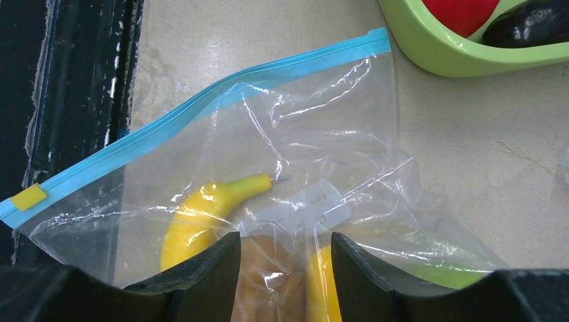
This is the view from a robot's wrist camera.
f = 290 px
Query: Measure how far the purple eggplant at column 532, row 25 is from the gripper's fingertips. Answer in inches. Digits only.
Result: 8.7
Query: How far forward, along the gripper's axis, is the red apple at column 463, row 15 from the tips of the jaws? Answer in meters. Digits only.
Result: 0.114
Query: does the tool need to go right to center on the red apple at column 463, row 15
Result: Yes
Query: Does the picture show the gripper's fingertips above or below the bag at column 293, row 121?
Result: Below
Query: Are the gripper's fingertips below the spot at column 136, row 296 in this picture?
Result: No
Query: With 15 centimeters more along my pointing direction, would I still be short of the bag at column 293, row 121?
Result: No
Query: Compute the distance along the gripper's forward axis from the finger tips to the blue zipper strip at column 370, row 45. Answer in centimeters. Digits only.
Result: 10.6
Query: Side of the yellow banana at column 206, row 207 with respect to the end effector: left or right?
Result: left
